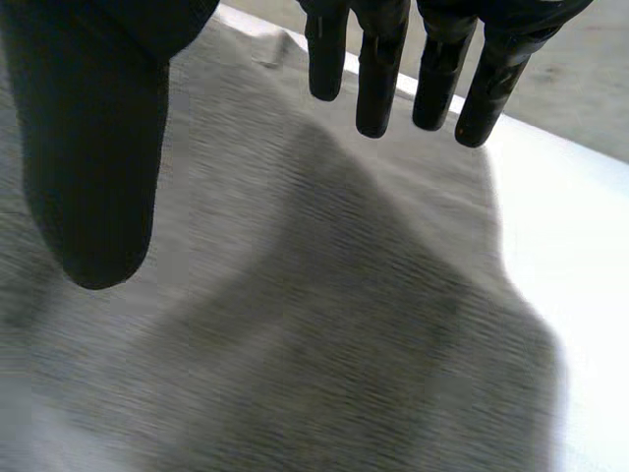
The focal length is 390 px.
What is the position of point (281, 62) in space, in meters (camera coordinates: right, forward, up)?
(-0.036, 0.468, 0.206)

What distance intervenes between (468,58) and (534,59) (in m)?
0.092

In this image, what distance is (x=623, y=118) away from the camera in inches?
20.72

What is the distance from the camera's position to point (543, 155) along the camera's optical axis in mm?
473

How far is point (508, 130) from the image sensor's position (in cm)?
53.3

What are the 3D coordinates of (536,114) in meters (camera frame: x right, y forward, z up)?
(0.341, 0.582, 0.179)

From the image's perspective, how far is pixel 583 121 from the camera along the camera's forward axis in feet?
1.811

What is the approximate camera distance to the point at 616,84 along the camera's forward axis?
0.516m

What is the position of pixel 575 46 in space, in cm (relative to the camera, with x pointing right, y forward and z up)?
(36.3, 52.6, 25.5)

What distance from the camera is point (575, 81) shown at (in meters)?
0.540

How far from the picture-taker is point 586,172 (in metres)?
0.463

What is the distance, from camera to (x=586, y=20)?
0.510 meters

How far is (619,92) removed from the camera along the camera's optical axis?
0.518 meters
